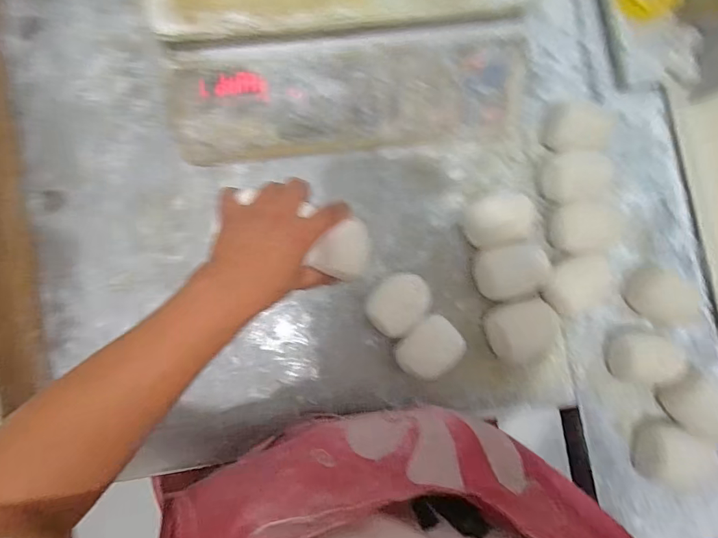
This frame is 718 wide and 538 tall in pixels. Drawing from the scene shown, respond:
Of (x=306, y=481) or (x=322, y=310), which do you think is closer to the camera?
(x=306, y=481)

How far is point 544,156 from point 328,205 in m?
0.232

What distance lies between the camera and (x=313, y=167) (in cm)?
44.2

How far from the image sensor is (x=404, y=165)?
45.6 centimetres

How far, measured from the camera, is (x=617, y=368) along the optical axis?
0.454 m

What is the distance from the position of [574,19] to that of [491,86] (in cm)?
16.1

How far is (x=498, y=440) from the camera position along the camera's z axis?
0.358 m

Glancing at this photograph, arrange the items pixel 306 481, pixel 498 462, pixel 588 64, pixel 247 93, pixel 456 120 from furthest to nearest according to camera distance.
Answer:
1. pixel 588 64
2. pixel 456 120
3. pixel 247 93
4. pixel 498 462
5. pixel 306 481

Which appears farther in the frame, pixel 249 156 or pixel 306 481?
pixel 249 156

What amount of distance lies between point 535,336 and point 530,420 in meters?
0.084

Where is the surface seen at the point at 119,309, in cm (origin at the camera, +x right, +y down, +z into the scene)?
(-23.7, 4.0, 42.9)

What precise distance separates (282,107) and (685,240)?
435 millimetres

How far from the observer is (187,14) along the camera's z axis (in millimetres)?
362

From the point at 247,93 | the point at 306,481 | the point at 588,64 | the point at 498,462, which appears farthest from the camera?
the point at 588,64

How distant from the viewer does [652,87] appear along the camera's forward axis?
18.88 inches

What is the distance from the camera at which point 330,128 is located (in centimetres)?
43.0

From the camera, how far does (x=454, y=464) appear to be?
34.3 centimetres

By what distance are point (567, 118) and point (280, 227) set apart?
31.0 cm

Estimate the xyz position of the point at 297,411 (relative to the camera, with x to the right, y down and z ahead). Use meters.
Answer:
(-0.061, 0.139, 0.430)

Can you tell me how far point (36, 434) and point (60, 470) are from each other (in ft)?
0.086

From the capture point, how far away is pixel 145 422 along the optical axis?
11.89 inches

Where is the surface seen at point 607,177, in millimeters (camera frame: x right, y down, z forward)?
(251, -93, 464)

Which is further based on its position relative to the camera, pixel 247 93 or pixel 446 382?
pixel 446 382
